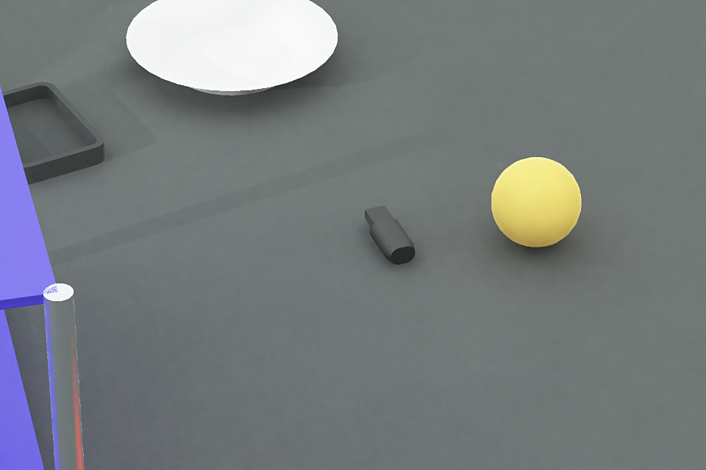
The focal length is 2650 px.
(1) Can you tell how far the spot at (8, 178) is from the camera? Measure in feet. Format: JSON
Solution: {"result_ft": 4.3}
(2) Can you tell how far the spot at (142, 427) is from the camera? Measure in feet. Format: JSON
Solution: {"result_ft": 4.8}
(3) Can you tell how far the plug at (390, 236) is from the camera? Measure in feet. Format: JSON
Solution: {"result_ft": 5.2}
(4) Can you tell how far the spot at (48, 344) is from the camera? Measure in feet. Format: JSON
Solution: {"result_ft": 4.1}
